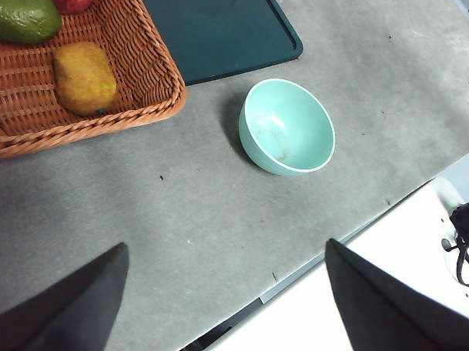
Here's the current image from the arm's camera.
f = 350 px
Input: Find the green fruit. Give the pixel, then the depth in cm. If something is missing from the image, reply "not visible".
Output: (15, 13), 31.1 cm
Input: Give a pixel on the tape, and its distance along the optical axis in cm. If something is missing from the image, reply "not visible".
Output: not visible
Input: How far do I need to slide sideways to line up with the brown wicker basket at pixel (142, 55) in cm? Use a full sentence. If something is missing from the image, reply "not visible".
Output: Compared with the fingertips, the brown wicker basket at pixel (142, 55) sits off to the side by 9.1 cm to the left.
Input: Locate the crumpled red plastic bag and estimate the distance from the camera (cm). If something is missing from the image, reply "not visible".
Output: not visible
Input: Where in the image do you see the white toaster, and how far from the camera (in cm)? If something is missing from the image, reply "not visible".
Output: not visible
